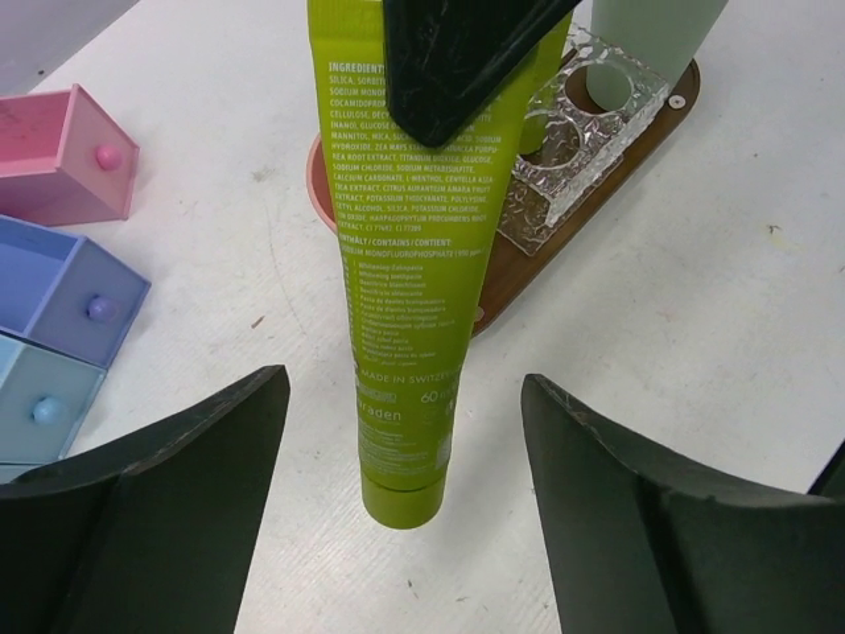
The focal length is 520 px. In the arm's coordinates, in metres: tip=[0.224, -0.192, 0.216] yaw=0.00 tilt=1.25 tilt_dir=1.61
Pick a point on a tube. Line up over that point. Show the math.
Tube: at (417, 208)
Going straight down, the gripper lands at: (402, 382)
Gap right in the picture ≈ 0.010 m
Gap up in the picture ≈ 0.026 m
Picture right, in the arm's axes = (cos(yaw), sin(yaw)) = (cos(0.00), sin(0.00)) = (1.000, 0.000)
Picture up, in the arm's axes = (-sin(yaw), cos(yaw)) = (0.000, 1.000)
Move = gap right × picture right + gap up × picture up = 0.010 × (1.000, 0.000) + 0.026 × (0.000, 1.000) = (0.010, 0.026) m
Target = tip + move = (0.224, -0.192) + (0.010, 0.026) = (0.234, -0.166) m
Distance to move = √(0.010² + 0.026²) = 0.028 m
Lined up already (within 0.02 m)? 0.028 ≥ 0.02, so no
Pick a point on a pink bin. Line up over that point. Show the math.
Pink bin: at (69, 161)
Going straight down, the gripper lands at: (402, 382)
Gap right in the picture ≈ -0.267 m
Gap up in the picture ≈ 0.196 m
Picture right, in the arm's axes = (cos(yaw), sin(yaw)) = (cos(0.00), sin(0.00)) = (1.000, 0.000)
Picture up, in the arm's axes = (-sin(yaw), cos(yaw)) = (0.000, 1.000)
Move = gap right × picture right + gap up × picture up = -0.267 × (1.000, 0.000) + 0.196 × (0.000, 1.000) = (-0.267, 0.196) m
Target = tip + move = (0.224, -0.192) + (-0.267, 0.196) = (-0.043, 0.004) m
Distance to move = √((-0.267)² + 0.196²) = 0.331 m
Lined up already (within 0.02 m)? 0.331 ≥ 0.02, so no
